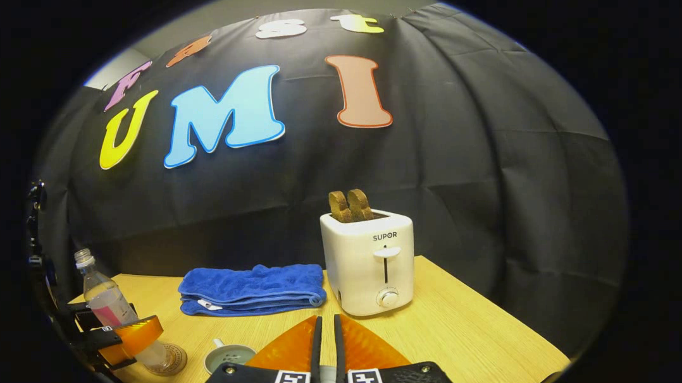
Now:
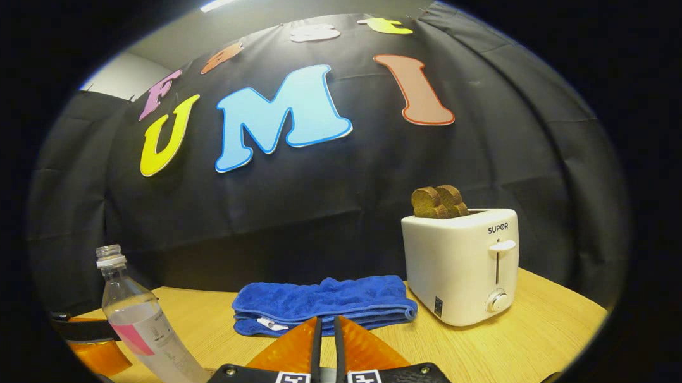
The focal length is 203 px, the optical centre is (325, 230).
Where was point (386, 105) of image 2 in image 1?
[325, 107]
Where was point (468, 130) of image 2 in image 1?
[405, 133]
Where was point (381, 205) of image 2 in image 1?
[306, 202]
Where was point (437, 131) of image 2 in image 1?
[370, 133]
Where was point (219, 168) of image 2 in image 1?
[167, 164]
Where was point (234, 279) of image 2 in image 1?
[179, 265]
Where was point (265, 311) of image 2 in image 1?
[204, 294]
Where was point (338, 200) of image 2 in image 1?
[266, 197]
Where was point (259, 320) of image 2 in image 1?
[199, 301]
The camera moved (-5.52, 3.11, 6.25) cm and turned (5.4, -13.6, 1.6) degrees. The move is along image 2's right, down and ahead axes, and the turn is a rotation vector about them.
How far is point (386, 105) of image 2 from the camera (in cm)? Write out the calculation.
Same point in image 1: (325, 107)
Lens distortion: too large to triangulate
Depth by eye ≈ 39.5 cm
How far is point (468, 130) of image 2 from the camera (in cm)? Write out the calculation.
Same point in image 1: (405, 133)
Lens distortion: too large to triangulate
Depth by eye ≈ 37.7 cm
